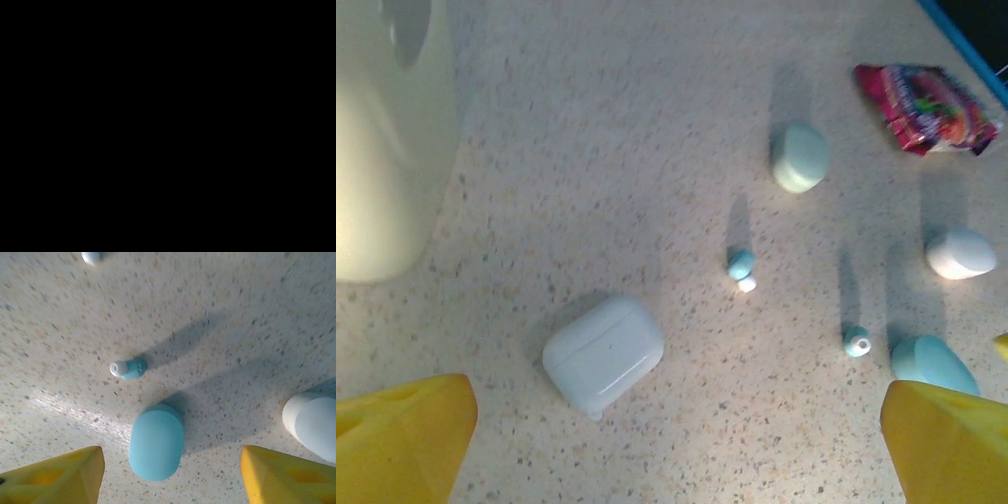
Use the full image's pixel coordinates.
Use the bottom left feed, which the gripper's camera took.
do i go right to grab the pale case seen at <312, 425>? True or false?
True.
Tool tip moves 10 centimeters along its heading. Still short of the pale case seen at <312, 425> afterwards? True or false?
False.
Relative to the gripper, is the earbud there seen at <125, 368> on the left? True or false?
True.
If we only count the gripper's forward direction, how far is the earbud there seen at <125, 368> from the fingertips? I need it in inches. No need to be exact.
Around 3 inches forward.
